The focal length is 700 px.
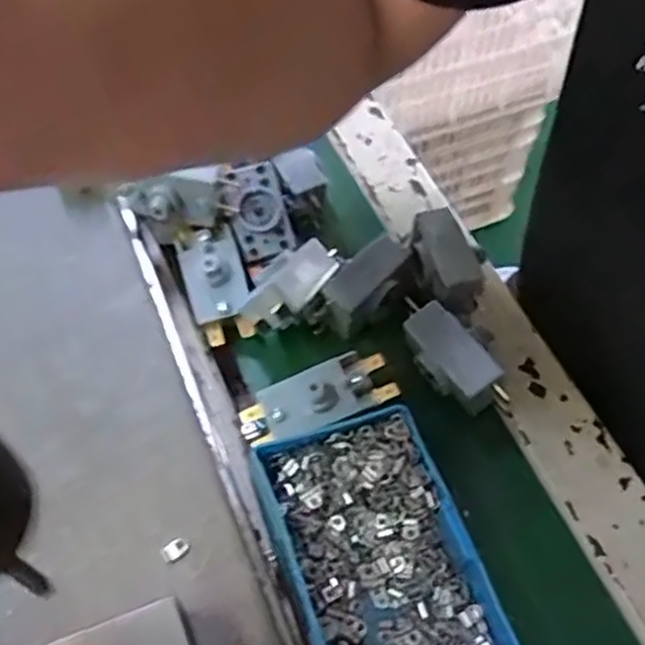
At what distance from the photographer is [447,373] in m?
0.31

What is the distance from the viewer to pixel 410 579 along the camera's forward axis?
0.902 feet

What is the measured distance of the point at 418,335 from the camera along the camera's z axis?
1.040ft

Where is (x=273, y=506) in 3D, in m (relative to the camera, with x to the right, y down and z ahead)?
(-0.020, 0.074, 0.277)

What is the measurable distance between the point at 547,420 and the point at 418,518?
80mm

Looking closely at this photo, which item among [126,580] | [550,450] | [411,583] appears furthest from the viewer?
[550,450]

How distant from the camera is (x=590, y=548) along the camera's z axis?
0.941 feet

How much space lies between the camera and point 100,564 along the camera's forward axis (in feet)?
0.81

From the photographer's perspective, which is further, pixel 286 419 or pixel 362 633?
pixel 286 419

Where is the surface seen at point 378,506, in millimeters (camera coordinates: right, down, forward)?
(23, 76, 287)

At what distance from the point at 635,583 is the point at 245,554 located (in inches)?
6.09

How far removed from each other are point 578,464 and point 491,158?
2.987 ft

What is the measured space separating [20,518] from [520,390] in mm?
244

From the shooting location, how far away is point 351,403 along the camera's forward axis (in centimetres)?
29.8

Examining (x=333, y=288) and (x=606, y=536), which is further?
(x=333, y=288)

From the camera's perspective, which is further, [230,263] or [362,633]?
[230,263]

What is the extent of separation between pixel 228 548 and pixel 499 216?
1.10 meters

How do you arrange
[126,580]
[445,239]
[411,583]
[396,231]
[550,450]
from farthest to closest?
1. [396,231]
2. [445,239]
3. [550,450]
4. [411,583]
5. [126,580]

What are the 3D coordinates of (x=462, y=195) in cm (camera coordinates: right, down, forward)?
(23.0, -20.8, 119.0)

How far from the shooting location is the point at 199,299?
328 mm

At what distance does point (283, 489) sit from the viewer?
0.925 ft

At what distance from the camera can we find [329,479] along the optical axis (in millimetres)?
286

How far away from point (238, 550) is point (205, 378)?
94 millimetres
